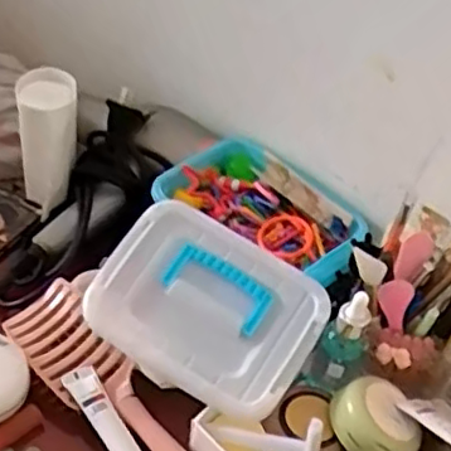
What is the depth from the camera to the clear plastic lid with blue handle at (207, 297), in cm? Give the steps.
Opposite edges: (111, 253), (302, 366)
Actual span across the view ~ 17.1 cm
Span in the image = sqrt((302 - 111)**2 + (366 - 253)**2) = 222 px
Focal length ~ 760 px
Distance from the camera = focal length * actual span / span in the image = 760 * 17.1 / 222 = 58.5 cm
